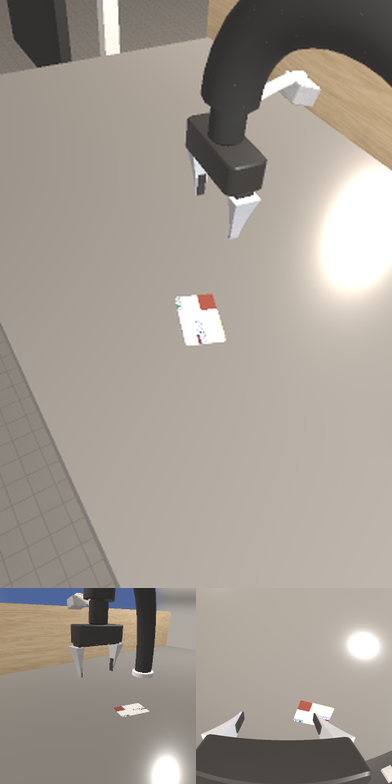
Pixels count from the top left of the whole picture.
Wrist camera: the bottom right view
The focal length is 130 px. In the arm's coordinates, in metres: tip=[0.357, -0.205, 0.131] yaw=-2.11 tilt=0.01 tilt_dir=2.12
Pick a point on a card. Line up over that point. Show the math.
Card: at (308, 711)
Going straight down, the gripper lands at: (279, 691)
Offset right in the image ~ 0.065 m
Offset up in the image ~ -0.047 m
Image right, in the arm's axes = (cos(yaw), sin(yaw)) = (cos(-2.11), sin(-2.11)) = (-0.513, -0.858)
Image up, in the arm's axes = (-sin(yaw), cos(yaw)) = (0.858, -0.513)
Move = offset right * image right + offset up * image up = 0.065 * (-0.513, -0.858) + (-0.047) * (0.858, -0.513) = (-0.074, -0.032) m
Target = tip + move = (0.357, -0.205) + (-0.074, -0.032) = (0.283, -0.237) m
Length of the move = sqrt((-0.074)**2 + (-0.032)**2) = 0.081 m
Lined up to begin with (within 0.02 m)? 0.081 >= 0.02, so no
